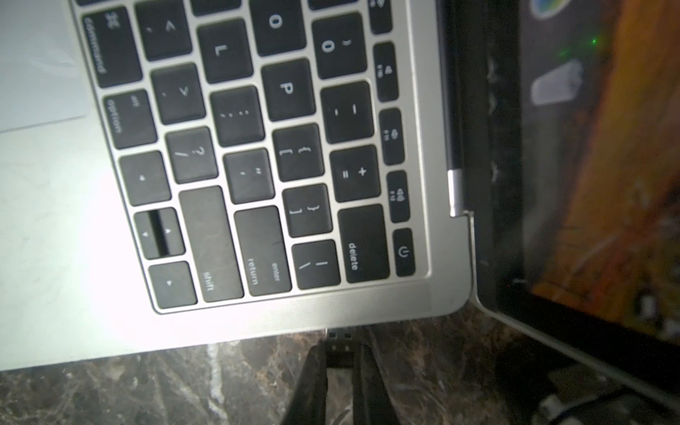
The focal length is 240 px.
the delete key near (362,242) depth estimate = 3.2 inches.
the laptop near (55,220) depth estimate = 3.2 inches.
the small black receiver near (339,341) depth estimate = 3.7 inches.
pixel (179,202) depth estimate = 3.1 inches.
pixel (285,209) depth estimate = 3.1 inches.
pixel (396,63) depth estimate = 2.8 inches.
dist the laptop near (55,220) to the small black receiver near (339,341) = 4.3 inches.
